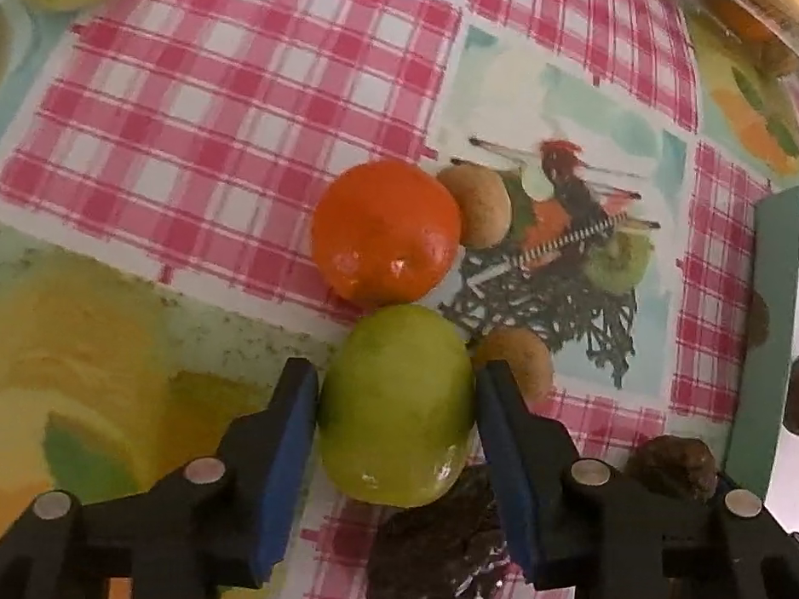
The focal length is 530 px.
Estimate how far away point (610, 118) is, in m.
0.197
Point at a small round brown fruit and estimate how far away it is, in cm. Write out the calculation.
Position in the image: (478, 190)
Endpoints: (464, 163), (494, 245)
Size in pixels = sqrt((494 - 464)**2 + (245 - 163)**2) = 87 px
Real size ~ 2.5 cm
Distance from the camera = focal length * real size / size in pixels = 530 * 2.5 / 87 = 15.2 cm
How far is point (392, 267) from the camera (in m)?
0.127
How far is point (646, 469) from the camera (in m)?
0.149
